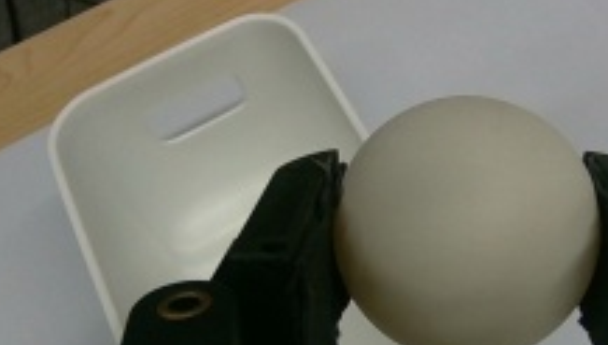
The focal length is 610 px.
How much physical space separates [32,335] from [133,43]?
0.624 feet

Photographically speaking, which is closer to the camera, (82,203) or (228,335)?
(228,335)

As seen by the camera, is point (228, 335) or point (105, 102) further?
point (105, 102)

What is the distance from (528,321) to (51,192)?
0.992 feet

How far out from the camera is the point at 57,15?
1.380 metres

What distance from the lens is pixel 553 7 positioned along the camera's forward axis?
320 mm

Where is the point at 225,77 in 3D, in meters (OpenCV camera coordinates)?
(-0.030, -0.038, 0.251)

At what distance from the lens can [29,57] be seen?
42.2 cm

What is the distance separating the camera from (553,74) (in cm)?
30.0

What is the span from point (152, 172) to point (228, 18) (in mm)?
163

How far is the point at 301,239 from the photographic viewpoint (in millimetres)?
81

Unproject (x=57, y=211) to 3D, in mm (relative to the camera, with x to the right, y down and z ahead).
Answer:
(-123, 20, 332)

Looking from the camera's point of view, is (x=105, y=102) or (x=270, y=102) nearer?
(x=105, y=102)

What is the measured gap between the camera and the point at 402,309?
85 millimetres

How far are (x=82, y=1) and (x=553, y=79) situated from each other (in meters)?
1.271

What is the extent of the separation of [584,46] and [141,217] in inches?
9.25

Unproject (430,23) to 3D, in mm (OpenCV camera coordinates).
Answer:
(71, -83, 334)

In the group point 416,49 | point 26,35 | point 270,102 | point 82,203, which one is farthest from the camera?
point 26,35

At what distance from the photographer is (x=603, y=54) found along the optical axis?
29.9 cm

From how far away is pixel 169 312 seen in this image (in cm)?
7.4

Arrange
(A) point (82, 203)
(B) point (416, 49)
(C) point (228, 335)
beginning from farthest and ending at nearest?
(B) point (416, 49) → (A) point (82, 203) → (C) point (228, 335)

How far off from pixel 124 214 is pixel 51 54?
0.661 ft

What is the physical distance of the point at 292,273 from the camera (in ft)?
0.248
